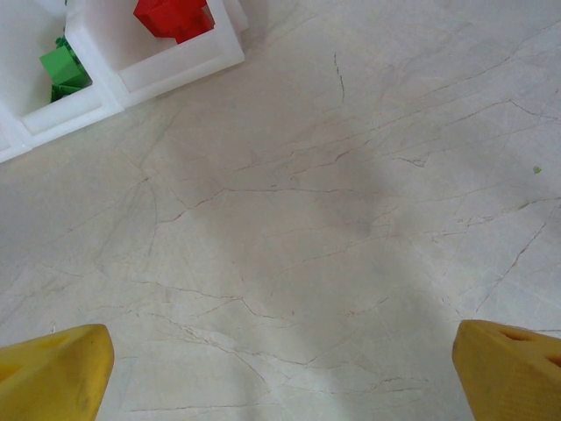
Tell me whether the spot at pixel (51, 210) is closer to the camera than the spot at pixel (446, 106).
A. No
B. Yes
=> A.
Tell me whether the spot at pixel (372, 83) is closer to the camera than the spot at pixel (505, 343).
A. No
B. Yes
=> A.
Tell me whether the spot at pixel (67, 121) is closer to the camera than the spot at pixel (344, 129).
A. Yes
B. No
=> B.
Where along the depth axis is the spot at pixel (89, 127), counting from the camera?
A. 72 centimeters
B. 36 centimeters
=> B.
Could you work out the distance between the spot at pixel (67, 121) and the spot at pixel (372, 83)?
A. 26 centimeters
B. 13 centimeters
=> A.
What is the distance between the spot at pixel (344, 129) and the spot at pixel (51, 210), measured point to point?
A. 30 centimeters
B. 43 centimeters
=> A.
